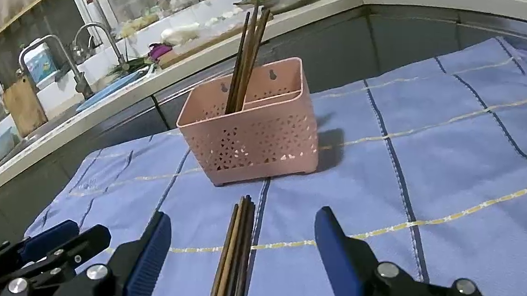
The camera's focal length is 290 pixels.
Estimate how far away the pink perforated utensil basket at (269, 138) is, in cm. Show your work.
Physical size ~ 16.0 cm
Edge pixels: (188, 143), (313, 111)
Size in the image = sqrt((313 - 188)**2 + (143 - 111)**2) = 129 px
Distance from the camera = focal length * physical size / size in the image = 290 * 16.0 / 129 = 36.0 cm
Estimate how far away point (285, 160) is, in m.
0.346
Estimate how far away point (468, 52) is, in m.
0.409
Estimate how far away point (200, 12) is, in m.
1.192
